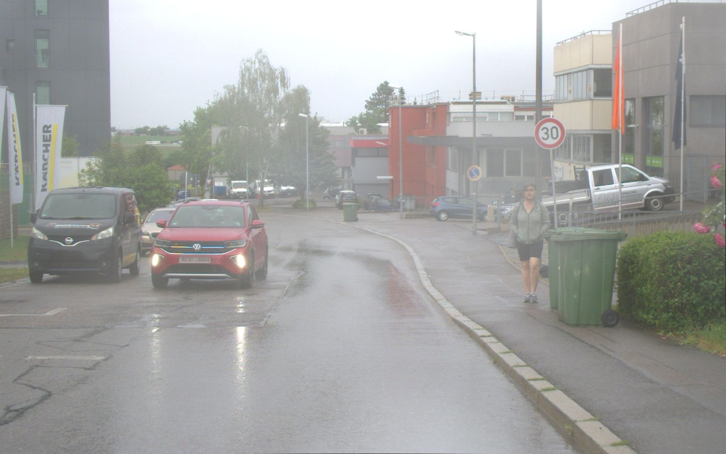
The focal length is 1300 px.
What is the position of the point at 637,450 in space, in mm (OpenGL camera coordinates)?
(1584, -1292, -7415)

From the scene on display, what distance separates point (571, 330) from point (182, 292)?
8.72 meters

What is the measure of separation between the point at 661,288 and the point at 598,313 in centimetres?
78

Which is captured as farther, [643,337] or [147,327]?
[147,327]

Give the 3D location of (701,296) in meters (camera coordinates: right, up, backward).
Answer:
(3.49, -0.75, -13.28)

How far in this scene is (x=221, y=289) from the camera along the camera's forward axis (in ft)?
74.3

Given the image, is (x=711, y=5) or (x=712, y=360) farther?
(x=711, y=5)

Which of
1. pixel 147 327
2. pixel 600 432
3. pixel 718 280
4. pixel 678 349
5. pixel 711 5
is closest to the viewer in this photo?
pixel 600 432

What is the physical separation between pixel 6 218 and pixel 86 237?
27582 millimetres

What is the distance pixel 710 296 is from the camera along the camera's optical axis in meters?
13.3

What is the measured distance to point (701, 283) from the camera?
1335cm

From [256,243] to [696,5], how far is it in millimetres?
31694

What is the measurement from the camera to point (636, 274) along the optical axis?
15350 millimetres

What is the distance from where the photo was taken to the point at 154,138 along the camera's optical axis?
5726cm

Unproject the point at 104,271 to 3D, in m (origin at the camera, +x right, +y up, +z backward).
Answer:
(-4.79, -0.91, -24.24)

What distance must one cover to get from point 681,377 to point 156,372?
450 cm

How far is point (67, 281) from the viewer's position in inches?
936

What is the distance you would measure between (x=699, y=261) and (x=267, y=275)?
11.6 metres

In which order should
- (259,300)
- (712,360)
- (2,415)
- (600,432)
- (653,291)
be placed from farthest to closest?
(259,300)
(653,291)
(712,360)
(2,415)
(600,432)

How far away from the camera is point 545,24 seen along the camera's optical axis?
80.7 feet

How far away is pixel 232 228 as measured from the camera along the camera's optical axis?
2317 cm

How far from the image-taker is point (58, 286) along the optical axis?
22580 millimetres

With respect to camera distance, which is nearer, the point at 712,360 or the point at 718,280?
the point at 712,360
